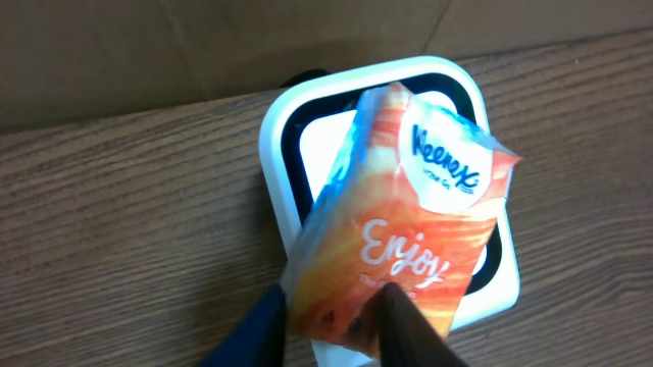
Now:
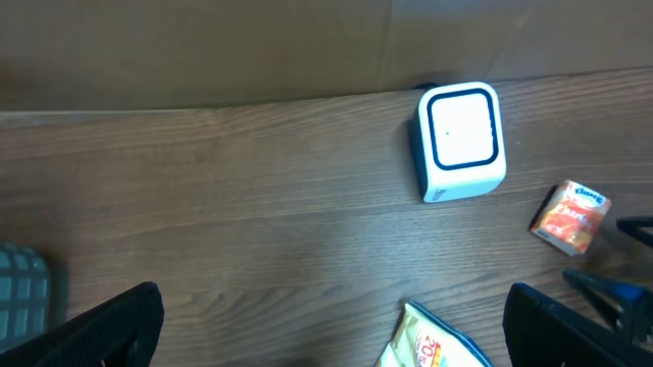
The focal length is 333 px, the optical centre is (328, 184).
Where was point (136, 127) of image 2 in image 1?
out of view
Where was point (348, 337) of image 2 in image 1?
out of view
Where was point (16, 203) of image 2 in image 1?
out of view
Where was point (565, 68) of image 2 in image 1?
[568, 29]
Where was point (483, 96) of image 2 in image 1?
[442, 95]
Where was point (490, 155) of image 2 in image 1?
[480, 264]
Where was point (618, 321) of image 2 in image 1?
out of view
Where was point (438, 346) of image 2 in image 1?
out of view
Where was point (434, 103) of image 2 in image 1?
[303, 131]
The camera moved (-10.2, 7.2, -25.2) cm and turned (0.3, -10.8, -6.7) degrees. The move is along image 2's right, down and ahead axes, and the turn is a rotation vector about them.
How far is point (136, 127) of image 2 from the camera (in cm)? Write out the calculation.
In image 1: out of view, so can't triangulate
Depth by eye ≈ 48.0 cm
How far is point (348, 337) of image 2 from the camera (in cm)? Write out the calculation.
In image 1: out of view, so can't triangulate
Depth by eye ≈ 38.6 cm
